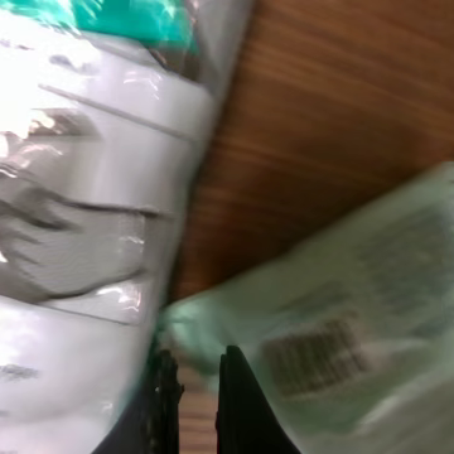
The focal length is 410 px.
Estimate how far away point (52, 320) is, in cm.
7.7
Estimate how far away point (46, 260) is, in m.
0.074
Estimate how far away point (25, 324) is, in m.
0.076
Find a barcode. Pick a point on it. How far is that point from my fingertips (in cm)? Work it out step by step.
Where the fingertips would meet: at (196, 372), depth ≈ 9.5 cm
Barcode: at (318, 358), depth ≈ 10.3 cm
Ahead = object depth - fingertip depth = 10.3 - 9.5 = 0.8 cm
Right of the fingertips ≈ 3.1 cm
Down from the fingertips ≈ -0.1 cm
Distance = √(ahead² + right² + down²) = √(0.8² + 3.1² + (-0.1)²) = 3.2 cm
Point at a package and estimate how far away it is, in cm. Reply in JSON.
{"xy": [20, 124], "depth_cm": 6.7}
